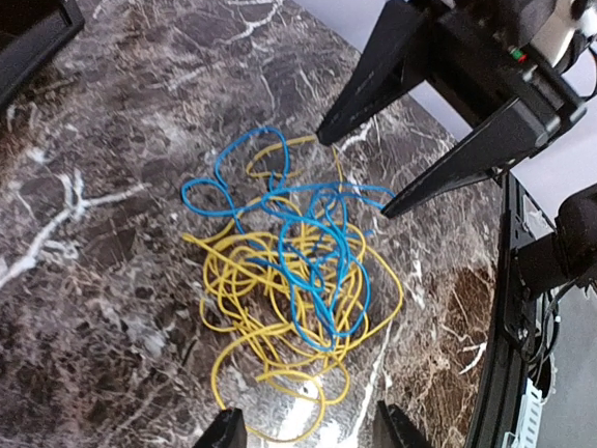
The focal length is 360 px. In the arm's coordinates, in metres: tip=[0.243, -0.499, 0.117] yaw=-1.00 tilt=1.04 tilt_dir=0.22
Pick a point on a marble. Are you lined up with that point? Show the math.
Marble: at (97, 353)
Where the gripper would land if lowered straight down: (216, 419)
Error right in the picture ~ -0.066 m
Error up in the picture ~ 0.027 m
Picture right, in the arm's axes = (cos(yaw), sin(yaw)) = (cos(-1.00), sin(-1.00)) = (0.540, -0.841)
Picture up, in the arm's axes = (-sin(yaw), cos(yaw)) = (0.841, 0.540)
Move = error right * picture right + error up * picture up = -0.066 * (0.540, -0.841) + 0.027 * (0.841, 0.540) = (-0.013, 0.070) m
New position = tip + move = (0.243, -0.499) + (-0.013, 0.070) = (0.230, -0.429) m
Length of the move = sqrt((-0.013)**2 + 0.070**2) = 0.071 m
Lined up (within 0.02 m)? 0.071 >= 0.02, so no
